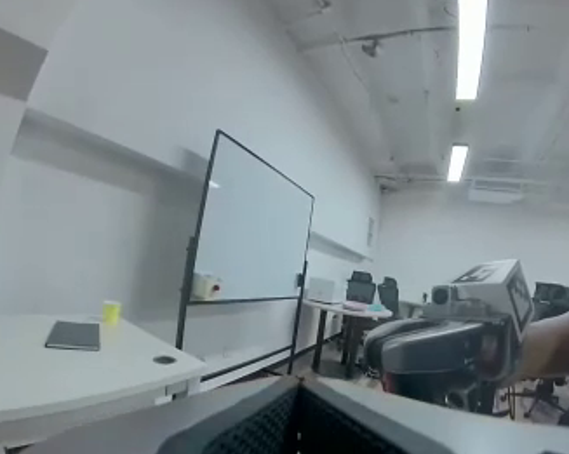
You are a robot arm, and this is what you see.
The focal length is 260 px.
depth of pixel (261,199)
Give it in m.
1.68 meters

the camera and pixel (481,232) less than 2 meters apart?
no

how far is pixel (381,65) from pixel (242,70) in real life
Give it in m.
1.76 meters

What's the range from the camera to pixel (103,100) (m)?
0.95 meters

